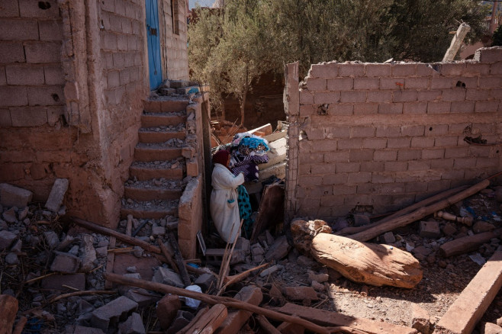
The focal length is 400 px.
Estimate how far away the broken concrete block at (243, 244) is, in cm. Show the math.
Edge pixels: (235, 243), (250, 248)
Physical size: about 22.2 cm
Size in the image = sqrt((250 - 235)^2 + (248 - 243)^2) = 16 px
Distance from the camera = focal length * physical size / size in the image = 400 * 22.2 / 16 = 555.0 cm
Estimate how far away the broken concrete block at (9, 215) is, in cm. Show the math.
Edge pixels: (10, 208), (10, 223)
Physical size: about 15.8 cm
Size in the image = 223 - 208 = 15 px
Distance from the camera = focal length * physical size / size in the image = 400 * 15.8 / 15 = 421.3 cm
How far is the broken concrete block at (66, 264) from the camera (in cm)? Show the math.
Edge pixels: (51, 263), (79, 263)
Physical size: about 27.8 cm
Size in the image = 79 - 51 = 28 px
Distance from the camera = focal length * physical size / size in the image = 400 * 27.8 / 28 = 397.1 cm
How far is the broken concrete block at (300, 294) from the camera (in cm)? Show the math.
Edge pixels: (283, 293), (317, 293)
Physical size: about 37.4 cm
Size in the image = 317 - 283 = 34 px
Distance from the camera = focal length * physical size / size in the image = 400 * 37.4 / 34 = 440.0 cm
